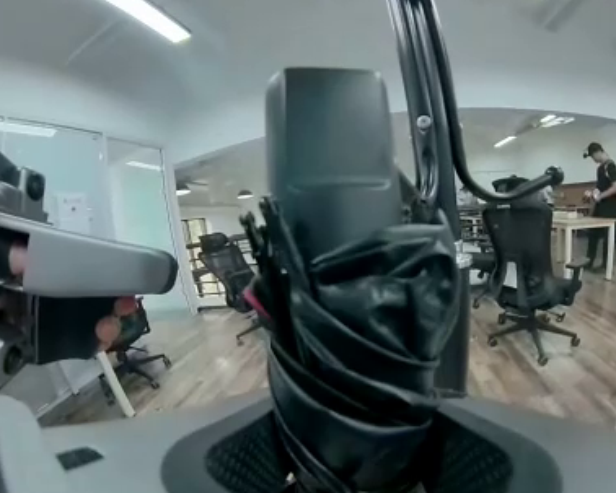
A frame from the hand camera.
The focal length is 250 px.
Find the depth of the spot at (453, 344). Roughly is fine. ~0.2 m
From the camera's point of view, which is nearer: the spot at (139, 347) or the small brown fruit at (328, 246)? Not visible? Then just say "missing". missing
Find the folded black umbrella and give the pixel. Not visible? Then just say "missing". (352, 327)
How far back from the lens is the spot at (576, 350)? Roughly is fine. ~0.9 m
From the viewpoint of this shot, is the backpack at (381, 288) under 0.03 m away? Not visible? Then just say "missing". missing
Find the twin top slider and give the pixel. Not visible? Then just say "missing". missing
